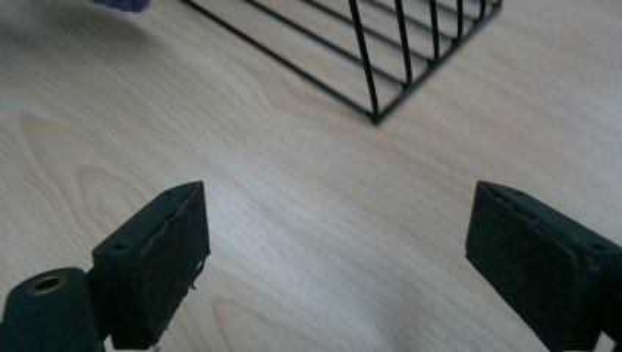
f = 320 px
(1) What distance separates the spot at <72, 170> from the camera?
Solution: Judging by eye, the spot at <72, 170> is 157mm from the camera.
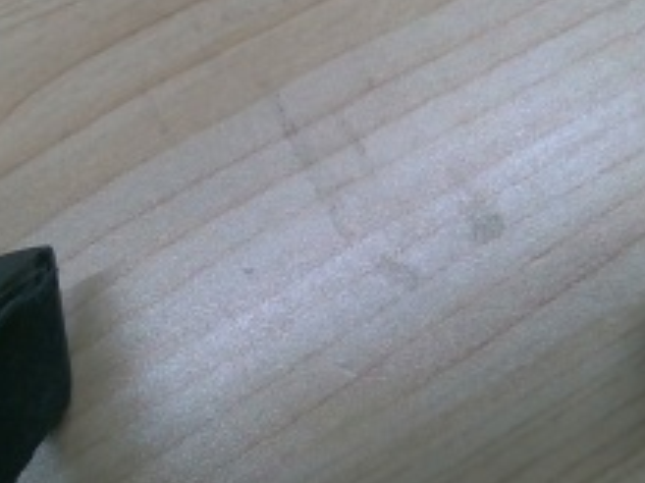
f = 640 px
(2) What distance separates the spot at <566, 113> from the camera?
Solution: Judging by eye, the spot at <566, 113> is 108mm from the camera.
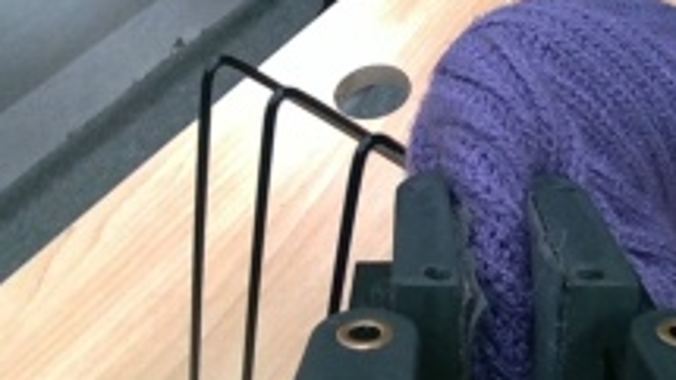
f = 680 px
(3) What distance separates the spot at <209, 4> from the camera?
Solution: Judging by eye, the spot at <209, 4> is 1552mm from the camera.
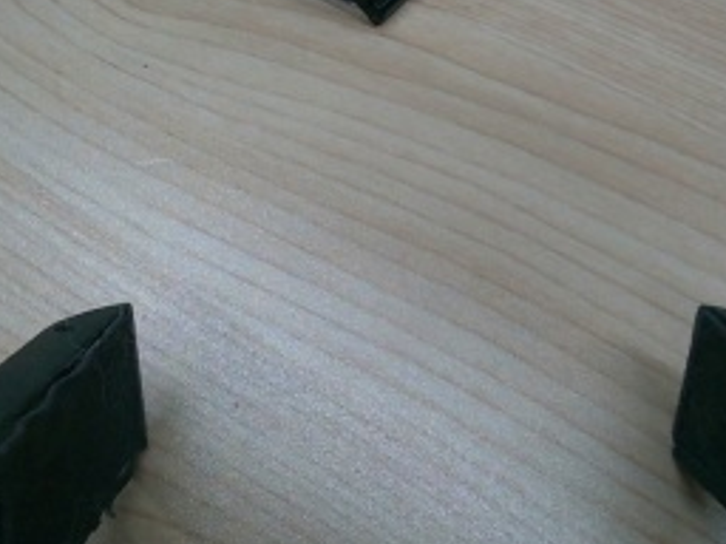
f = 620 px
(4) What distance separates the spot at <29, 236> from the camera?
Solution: Judging by eye, the spot at <29, 236> is 115mm from the camera.
